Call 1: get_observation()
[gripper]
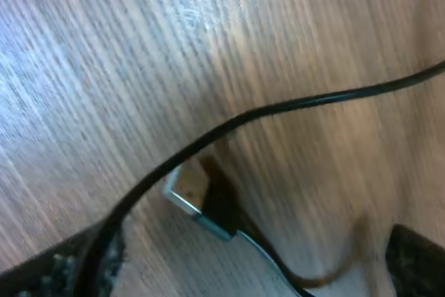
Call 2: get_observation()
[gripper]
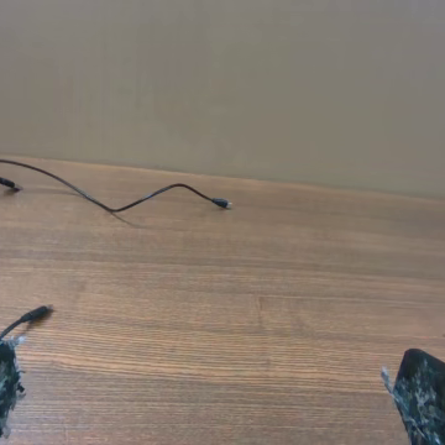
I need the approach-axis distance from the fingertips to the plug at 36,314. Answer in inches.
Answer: 7.5 inches.
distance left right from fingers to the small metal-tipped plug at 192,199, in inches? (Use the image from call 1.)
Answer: Left: 0.8 inches.
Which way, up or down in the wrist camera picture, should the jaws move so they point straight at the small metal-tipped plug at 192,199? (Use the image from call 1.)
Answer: Up.
